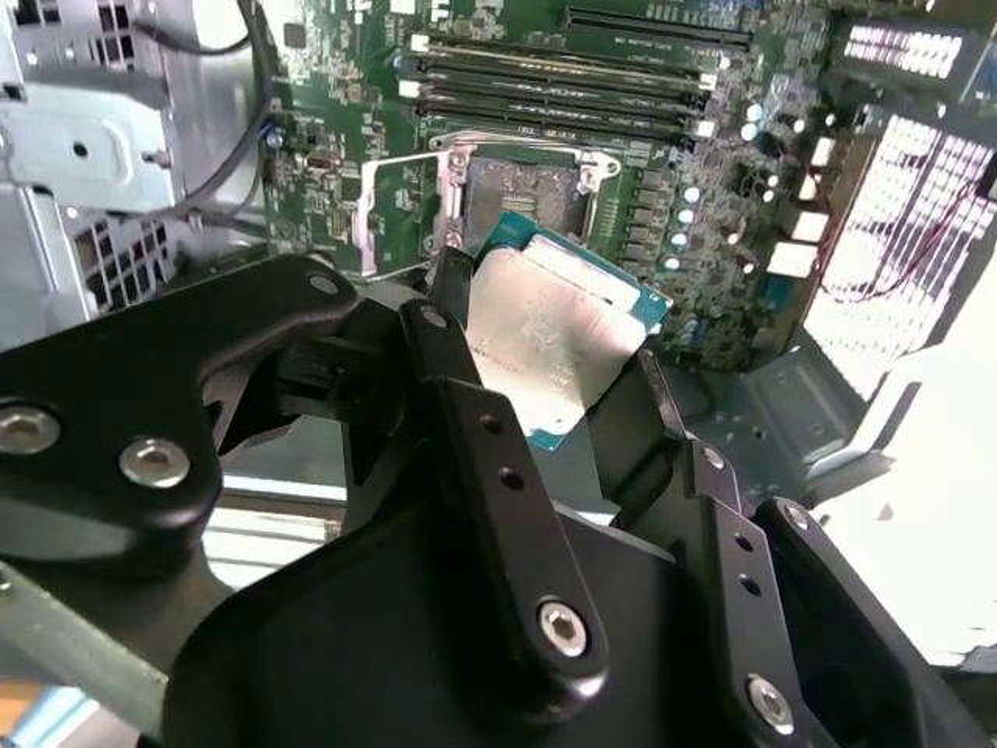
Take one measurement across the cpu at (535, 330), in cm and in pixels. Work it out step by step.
Actual span ≈ 4.3 cm
Edge pixels: (471, 290), (613, 380)
Apparent span = √((613 - 471)² + (380 - 290)²) = 168 px
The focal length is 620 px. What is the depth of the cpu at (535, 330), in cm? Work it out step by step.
Depth = focal length · actual span / apparent span = 620 · 4.3 / 168 = 15.9 cm
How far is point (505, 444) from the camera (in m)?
0.09
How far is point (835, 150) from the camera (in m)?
0.31
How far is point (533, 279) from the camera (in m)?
0.14
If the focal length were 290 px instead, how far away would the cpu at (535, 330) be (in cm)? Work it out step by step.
Depth = focal length · actual span / apparent span = 290 · 4.3 / 168 = 7.4 cm
